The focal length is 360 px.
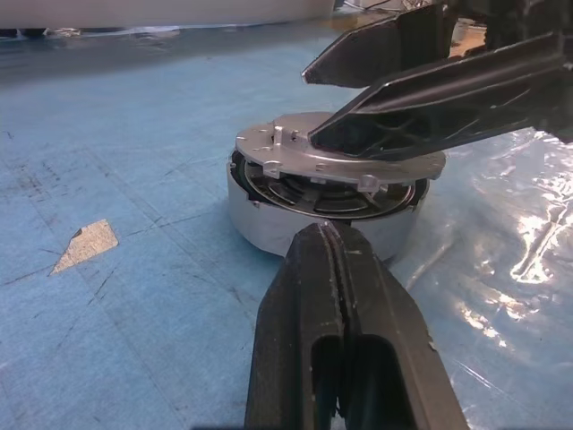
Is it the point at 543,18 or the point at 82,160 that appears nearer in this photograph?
the point at 543,18

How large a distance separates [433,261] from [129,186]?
0.170m

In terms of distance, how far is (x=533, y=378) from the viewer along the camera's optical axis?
117 millimetres

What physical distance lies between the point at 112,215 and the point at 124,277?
0.050m

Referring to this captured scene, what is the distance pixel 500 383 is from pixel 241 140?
0.432ft

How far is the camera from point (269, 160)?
132 mm

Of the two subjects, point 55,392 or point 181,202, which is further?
point 181,202

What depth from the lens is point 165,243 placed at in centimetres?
16.6

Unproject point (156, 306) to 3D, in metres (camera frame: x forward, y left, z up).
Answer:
(0.135, 0.049, -0.034)

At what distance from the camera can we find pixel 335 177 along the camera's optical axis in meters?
0.120

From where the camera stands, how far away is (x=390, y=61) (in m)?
0.166

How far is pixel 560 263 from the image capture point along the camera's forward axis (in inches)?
6.53

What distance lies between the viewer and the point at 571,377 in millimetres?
118

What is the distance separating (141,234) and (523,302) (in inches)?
6.77

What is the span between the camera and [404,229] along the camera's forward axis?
14.6 cm

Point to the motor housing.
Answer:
(269, 210)

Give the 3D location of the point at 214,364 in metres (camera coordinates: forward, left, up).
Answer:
(0.116, 0.023, -0.049)

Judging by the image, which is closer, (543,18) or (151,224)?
(543,18)
